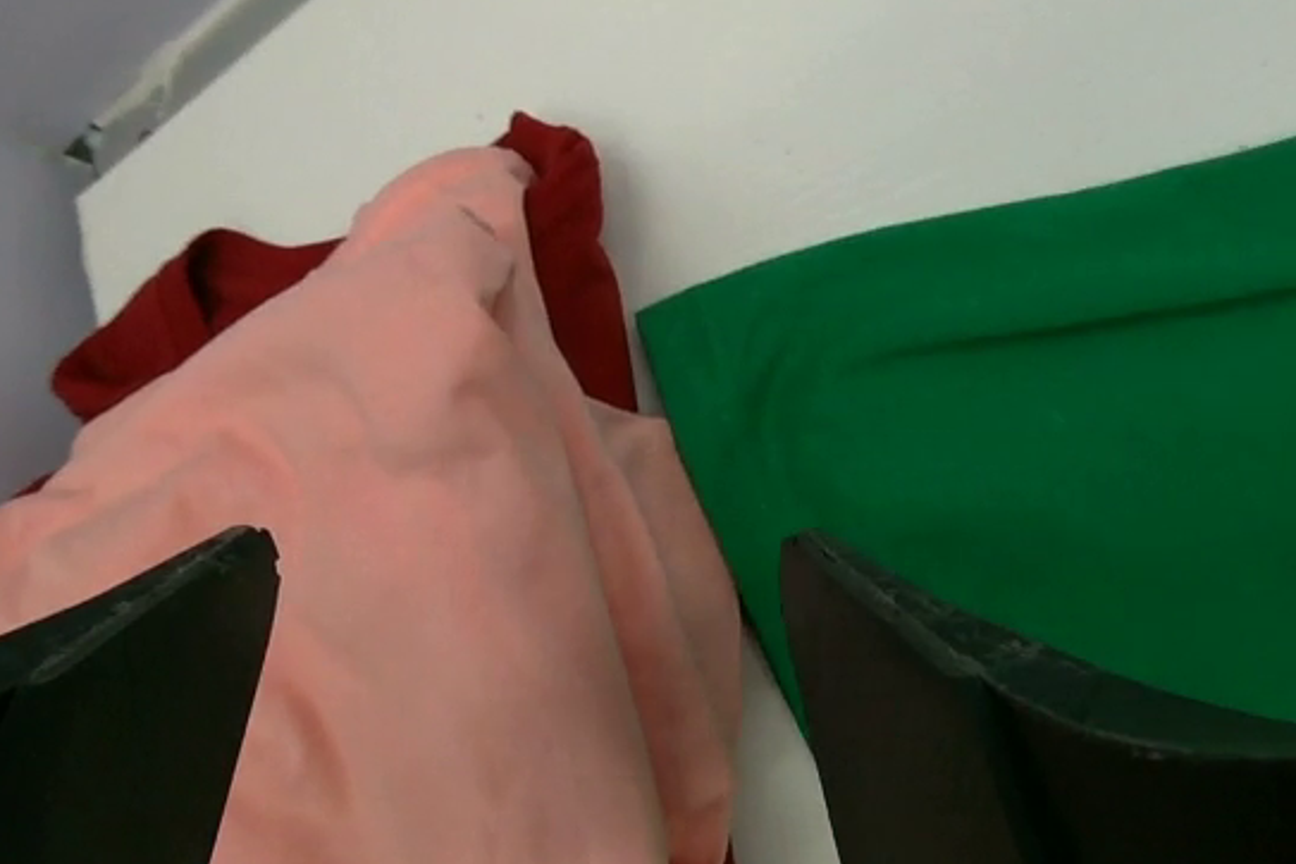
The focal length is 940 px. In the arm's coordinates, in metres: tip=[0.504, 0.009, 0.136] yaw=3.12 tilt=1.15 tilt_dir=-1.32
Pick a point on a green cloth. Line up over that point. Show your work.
Green cloth: at (1041, 406)
Going straight down, the gripper lands at: (744, 570)
Gap right in the image: about 0.069 m
Gap up in the image: about 0.035 m
Image right, in the arm's axes = (cos(yaw), sin(yaw)) = (cos(3.12), sin(3.12)) = (-1.000, 0.022)
Image up, in the arm's axes = (-sin(yaw), cos(yaw)) = (-0.022, -1.000)
Move = gap right * image right + gap up * image up = 0.069 * (-1.000, 0.022) + 0.035 * (-0.022, -1.000) = (-0.070, -0.033) m
Target = tip + move = (0.504, 0.009) + (-0.070, -0.033) = (0.434, -0.024) m
Length of the move = sqrt((-0.070)^2 + (-0.033)^2) = 0.077 m
Already lined up (within 0.02 m)? 0.077 >= 0.02, so no
